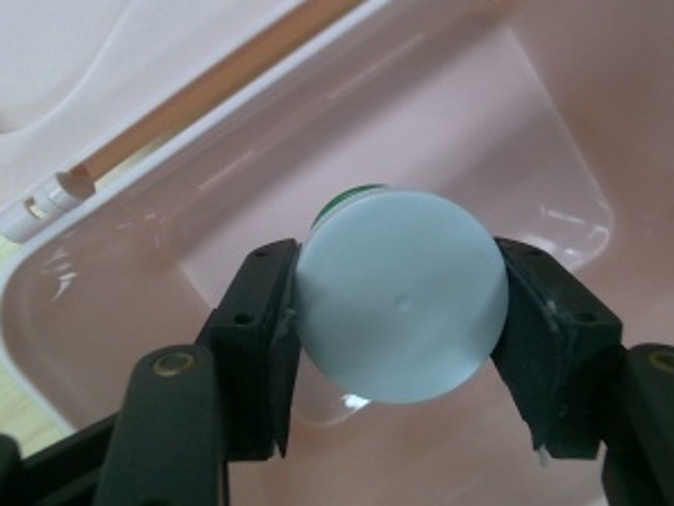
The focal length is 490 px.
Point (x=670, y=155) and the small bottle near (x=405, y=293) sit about 17.0 cm from each other.
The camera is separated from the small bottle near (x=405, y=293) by 8.4 cm.
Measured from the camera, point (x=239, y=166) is 24.5 cm away.
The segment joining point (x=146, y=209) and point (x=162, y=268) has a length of 3.0 cm.
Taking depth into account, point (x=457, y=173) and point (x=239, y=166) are 11.0 cm apart.
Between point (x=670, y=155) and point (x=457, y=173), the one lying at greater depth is point (x=457, y=173).
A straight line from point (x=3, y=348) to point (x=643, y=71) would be 22.8 cm long.
